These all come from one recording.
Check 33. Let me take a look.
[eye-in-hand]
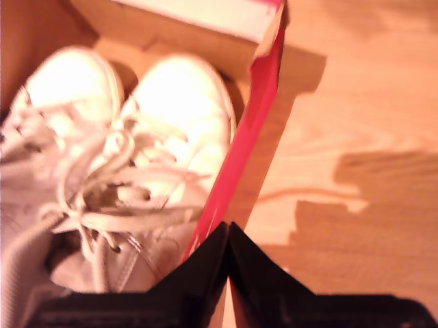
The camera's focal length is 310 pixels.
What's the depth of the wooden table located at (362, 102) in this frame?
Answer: 10.4 in
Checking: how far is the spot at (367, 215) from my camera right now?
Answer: 9.4 in
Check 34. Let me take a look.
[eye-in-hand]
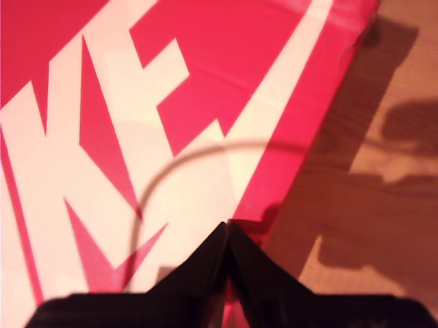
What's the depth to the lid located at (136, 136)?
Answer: 6.0 in
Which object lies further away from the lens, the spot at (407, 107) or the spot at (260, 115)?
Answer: the spot at (407, 107)
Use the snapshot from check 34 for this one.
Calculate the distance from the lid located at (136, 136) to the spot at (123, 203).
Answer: 1.3 in
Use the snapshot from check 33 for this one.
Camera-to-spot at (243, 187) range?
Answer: 10.0 in
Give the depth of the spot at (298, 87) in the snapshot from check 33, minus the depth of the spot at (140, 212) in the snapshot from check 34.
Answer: 5.0 in
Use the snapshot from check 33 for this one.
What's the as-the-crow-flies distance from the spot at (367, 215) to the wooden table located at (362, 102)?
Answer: 3.8 in
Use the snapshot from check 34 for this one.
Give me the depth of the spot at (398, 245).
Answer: 8.7 in
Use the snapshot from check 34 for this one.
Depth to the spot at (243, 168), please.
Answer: 5.6 in
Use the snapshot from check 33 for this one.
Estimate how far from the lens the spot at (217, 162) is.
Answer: 8.9 in
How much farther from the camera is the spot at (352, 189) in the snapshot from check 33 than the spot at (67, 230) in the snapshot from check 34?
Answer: 3.5 in
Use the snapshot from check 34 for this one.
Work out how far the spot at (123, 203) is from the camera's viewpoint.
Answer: 5.9 in
